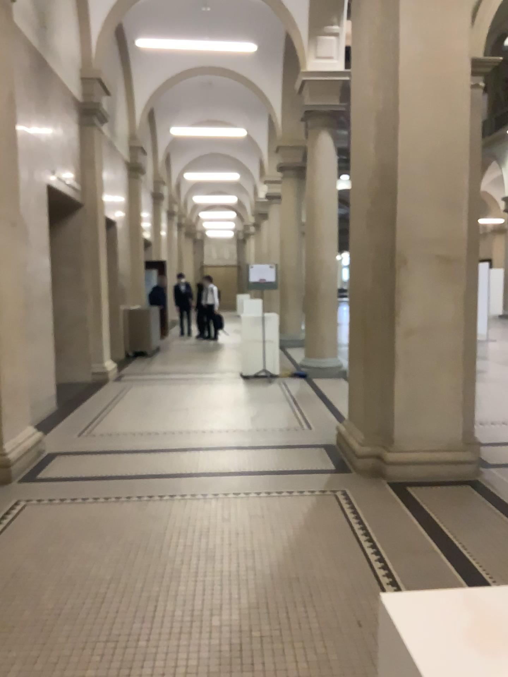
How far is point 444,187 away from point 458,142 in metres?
0.36

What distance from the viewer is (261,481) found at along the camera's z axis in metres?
4.34

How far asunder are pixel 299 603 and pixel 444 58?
3822mm

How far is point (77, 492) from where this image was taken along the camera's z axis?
13.5 ft

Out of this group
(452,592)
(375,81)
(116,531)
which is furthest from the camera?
(375,81)

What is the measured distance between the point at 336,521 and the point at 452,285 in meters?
2.00

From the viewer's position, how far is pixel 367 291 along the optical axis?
459 cm

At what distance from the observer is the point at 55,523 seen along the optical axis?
11.8 feet

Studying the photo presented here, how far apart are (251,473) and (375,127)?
288 cm

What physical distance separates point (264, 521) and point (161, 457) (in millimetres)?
1487

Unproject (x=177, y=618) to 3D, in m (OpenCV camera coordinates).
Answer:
(-0.34, 1.31, 2.59)

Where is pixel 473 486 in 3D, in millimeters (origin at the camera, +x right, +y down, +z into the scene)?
(1622, 1144, 4172)

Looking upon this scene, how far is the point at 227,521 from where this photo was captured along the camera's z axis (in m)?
3.63

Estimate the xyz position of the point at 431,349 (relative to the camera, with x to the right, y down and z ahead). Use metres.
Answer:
(1.37, 0.14, 4.36)

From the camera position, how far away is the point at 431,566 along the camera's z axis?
3.06 meters

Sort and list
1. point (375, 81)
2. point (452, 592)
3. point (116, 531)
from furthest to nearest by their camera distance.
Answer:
point (375, 81) → point (116, 531) → point (452, 592)

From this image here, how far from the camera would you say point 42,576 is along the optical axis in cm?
298

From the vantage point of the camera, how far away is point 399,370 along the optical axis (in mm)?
4434

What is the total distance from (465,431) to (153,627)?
2995mm

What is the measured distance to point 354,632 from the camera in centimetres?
248

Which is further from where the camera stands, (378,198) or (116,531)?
(378,198)

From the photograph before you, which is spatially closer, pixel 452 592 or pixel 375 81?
pixel 452 592

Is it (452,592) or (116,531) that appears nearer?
(452,592)
